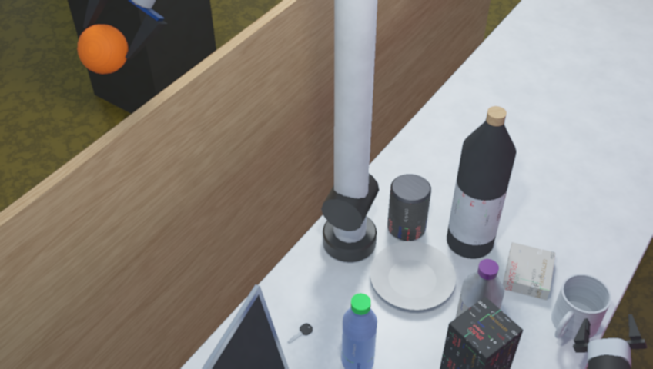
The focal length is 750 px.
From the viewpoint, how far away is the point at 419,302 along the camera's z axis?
1277 mm

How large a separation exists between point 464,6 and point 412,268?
3.705 ft

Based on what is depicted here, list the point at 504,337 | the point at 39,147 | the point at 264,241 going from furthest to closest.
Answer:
the point at 39,147 → the point at 264,241 → the point at 504,337

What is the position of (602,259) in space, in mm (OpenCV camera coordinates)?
(500, 136, 1356)

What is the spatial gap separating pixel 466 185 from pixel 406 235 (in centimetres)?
18.0

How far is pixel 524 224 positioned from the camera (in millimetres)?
1415

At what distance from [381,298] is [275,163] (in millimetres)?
454

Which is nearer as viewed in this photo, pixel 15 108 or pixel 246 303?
pixel 246 303

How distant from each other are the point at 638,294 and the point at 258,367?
1388mm

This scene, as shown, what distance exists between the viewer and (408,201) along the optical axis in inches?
51.53

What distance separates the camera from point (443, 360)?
107.9cm

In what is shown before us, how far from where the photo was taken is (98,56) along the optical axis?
124.4 centimetres

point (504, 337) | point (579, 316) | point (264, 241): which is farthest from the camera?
point (264, 241)

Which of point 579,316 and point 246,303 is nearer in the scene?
point 246,303

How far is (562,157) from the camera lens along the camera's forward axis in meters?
1.542

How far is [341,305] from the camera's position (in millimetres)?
1287

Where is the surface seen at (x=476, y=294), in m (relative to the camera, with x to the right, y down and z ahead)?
(0.226, 0.167, 1.132)

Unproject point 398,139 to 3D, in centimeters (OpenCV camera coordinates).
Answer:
(15.2, -9.5, 158.1)

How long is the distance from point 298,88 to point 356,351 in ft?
2.074

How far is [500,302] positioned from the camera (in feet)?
3.758

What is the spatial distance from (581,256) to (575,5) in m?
0.847

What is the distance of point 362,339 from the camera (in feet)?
3.673

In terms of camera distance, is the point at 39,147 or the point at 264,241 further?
the point at 39,147
